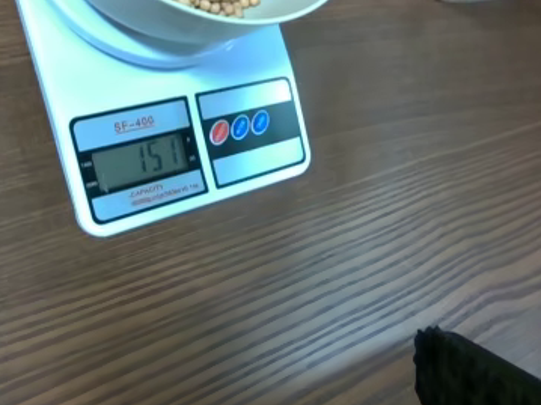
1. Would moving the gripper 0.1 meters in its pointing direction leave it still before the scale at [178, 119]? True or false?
true
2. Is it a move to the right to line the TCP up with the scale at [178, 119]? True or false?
false
